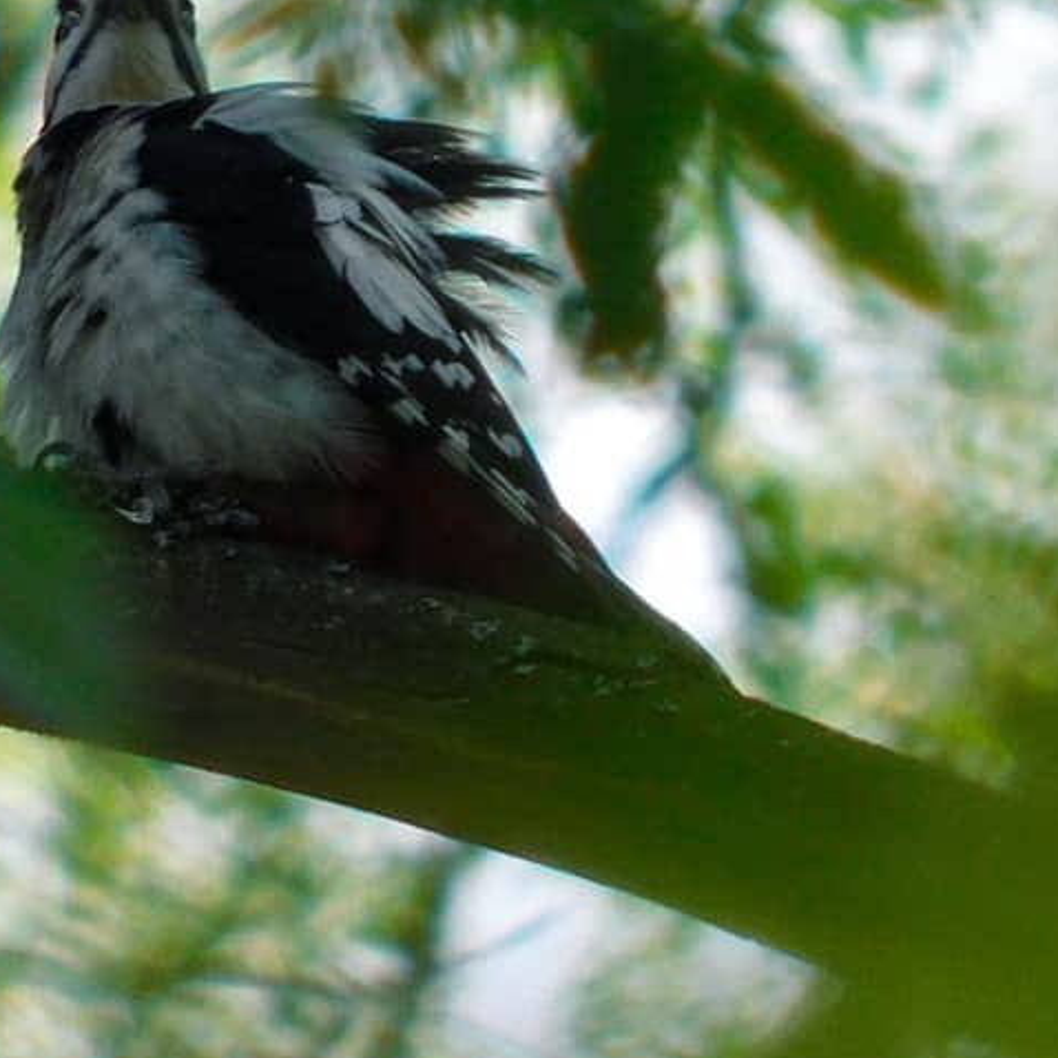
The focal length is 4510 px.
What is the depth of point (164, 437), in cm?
92.4
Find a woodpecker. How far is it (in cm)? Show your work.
Position in the image: (277, 315)
Endpoints: (49, 65), (687, 660)
Apparent size = √((687 - 49)² + (660 - 65)²) = 872 px
Real size ≈ 18.0 cm
Distance = focal length · real size / apparent size = 4510 · 18.0 / 872 = 93.1 cm
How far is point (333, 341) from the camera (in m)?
0.917
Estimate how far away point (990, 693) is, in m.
0.471
